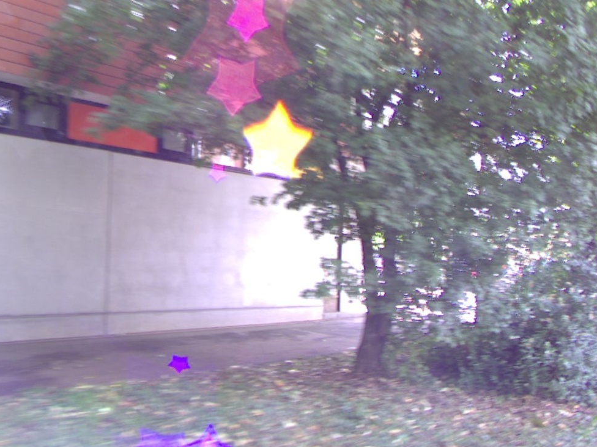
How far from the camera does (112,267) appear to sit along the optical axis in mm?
9914

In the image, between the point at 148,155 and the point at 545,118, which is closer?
the point at 545,118

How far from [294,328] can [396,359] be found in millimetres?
4057

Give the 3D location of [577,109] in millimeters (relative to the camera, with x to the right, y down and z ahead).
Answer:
(2129, -842, 5244)

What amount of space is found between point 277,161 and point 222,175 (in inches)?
228

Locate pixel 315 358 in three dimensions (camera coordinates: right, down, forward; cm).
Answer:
(22, 176, 830)

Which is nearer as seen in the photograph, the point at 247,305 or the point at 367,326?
the point at 367,326

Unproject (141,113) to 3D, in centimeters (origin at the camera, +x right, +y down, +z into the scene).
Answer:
(-124, -84, 473)

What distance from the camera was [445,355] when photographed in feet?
24.0

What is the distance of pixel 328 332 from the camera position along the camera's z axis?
11770 millimetres

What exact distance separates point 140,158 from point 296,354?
14.4ft

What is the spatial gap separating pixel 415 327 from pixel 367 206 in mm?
2606

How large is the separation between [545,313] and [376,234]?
8.37 ft

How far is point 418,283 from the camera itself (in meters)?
5.78

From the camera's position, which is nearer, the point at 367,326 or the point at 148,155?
the point at 367,326

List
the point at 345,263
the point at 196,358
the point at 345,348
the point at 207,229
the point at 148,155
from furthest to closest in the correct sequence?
the point at 207,229 > the point at 148,155 > the point at 345,348 > the point at 196,358 > the point at 345,263

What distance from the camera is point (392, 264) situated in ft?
22.1

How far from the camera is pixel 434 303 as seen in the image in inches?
221

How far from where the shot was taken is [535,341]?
672 centimetres

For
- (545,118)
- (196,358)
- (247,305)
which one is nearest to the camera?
(545,118)

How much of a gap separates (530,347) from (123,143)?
6817 millimetres

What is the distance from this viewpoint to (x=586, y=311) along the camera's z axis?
22.4ft

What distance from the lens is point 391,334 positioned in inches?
280
